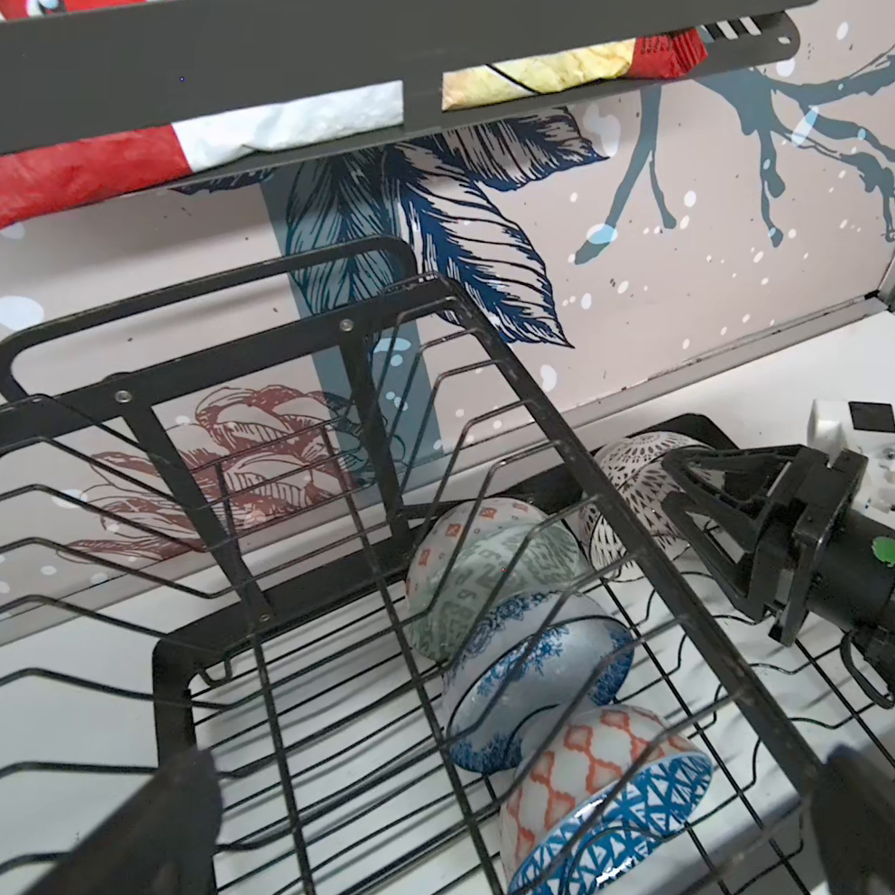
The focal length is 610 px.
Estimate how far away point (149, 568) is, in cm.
49.8
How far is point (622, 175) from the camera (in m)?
0.486
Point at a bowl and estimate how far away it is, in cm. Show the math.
Position in the image: (540, 651)
Opposite edges: (446, 728), (611, 613)
Size in the image = √((611 - 446)² + (728 - 613)²) = 201 px
Physical size ≈ 10.3 cm
Depth = focal length · physical size / size in the image = 610 · 10.3 / 201 = 31.3 cm
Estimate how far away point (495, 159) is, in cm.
43.3
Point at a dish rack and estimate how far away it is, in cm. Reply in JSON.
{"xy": [234, 648], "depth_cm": 40.2}
